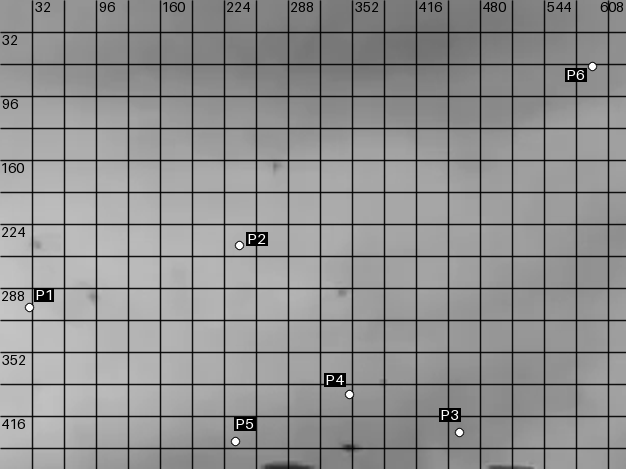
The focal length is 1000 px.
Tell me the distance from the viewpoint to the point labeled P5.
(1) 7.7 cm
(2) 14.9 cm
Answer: 2
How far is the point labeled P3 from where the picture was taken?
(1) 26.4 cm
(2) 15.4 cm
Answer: 2
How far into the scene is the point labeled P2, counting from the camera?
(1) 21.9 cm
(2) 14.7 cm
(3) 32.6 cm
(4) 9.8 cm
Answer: 2
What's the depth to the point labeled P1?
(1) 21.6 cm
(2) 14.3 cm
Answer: 2
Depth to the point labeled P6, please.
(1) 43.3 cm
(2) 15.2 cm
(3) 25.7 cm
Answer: 2
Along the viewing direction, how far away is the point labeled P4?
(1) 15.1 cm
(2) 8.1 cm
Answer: 1
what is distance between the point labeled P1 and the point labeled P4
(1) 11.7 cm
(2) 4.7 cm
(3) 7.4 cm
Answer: 2
